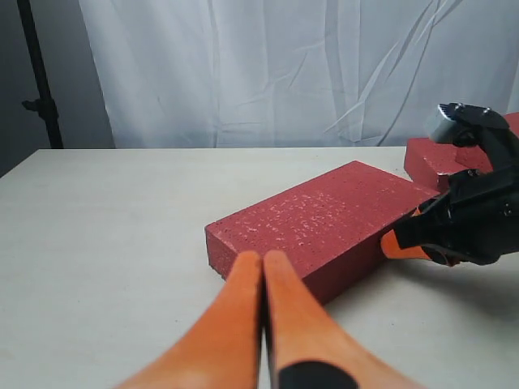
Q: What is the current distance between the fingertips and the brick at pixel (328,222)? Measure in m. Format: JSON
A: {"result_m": 0.291}
